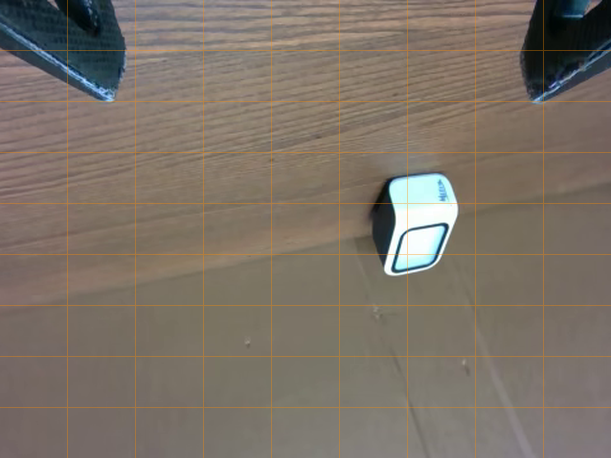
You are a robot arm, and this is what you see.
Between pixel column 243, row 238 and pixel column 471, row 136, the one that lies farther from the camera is pixel column 243, row 238.
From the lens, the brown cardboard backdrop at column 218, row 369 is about 56.3 centimetres away.
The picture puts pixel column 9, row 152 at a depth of 33.0 centimetres.
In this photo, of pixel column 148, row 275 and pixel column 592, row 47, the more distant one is pixel column 148, row 275.
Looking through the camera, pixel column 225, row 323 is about 59.1 centimetres away.
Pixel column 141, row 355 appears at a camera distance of 56.5 centimetres.
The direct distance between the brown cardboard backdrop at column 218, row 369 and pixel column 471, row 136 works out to 44.3 centimetres.
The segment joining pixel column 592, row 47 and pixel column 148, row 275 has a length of 58.9 centimetres.
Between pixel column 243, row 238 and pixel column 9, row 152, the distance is 28.4 centimetres.
